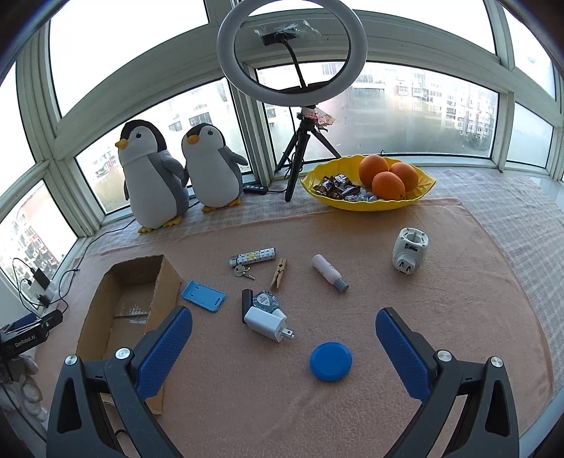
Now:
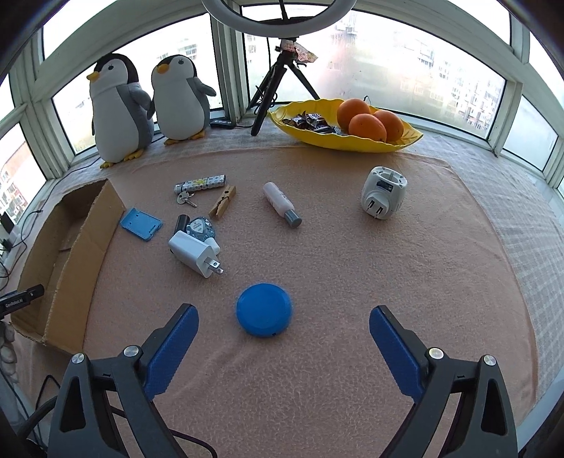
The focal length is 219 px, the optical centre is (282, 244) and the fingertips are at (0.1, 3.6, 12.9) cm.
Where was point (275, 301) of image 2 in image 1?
[339, 354]
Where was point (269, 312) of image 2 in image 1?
[336, 363]
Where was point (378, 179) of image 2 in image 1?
[405, 242]
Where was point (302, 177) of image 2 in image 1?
[340, 243]
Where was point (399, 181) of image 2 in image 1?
[422, 239]
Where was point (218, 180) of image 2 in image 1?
[270, 254]
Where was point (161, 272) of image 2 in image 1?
[235, 339]
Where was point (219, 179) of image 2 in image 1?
[270, 253]
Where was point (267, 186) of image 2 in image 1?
[316, 258]
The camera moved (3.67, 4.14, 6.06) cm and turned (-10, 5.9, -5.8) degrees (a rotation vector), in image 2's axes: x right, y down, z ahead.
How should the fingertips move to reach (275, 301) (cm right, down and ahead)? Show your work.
In image 1: (339, 354)
Lens distortion: too large to triangulate
Depth by eye ≈ 18.6 cm
Right of the camera = (x − centre x) × depth / focal length = (275 − 282) × 18.6 / 219 = -0.6 cm
Down from the camera = (y − centre y) × depth / focal length = (301 − 244) × 18.6 / 219 = 4.8 cm
Offset = (right, down, depth) − fingertips = (-0.6, 4.8, 18.6) − (0.1, 3.6, 12.9) = (-0.7, 1.2, 5.7) cm
Would closing now pinch that exact spot? no
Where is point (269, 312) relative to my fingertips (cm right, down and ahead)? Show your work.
In image 1: (336, 363)
Lens distortion: too large to triangulate
Depth by eye ≈ 18.0 cm
Right of the camera ≈ -1.1 cm
Down from the camera ≈ 5.8 cm
Offset = (right, down, depth) − fingertips = (-1.1, 5.8, 18.0) − (0.1, 3.6, 12.9) = (-1.2, 2.2, 5.1) cm
Would closing now pinch that exact spot? no
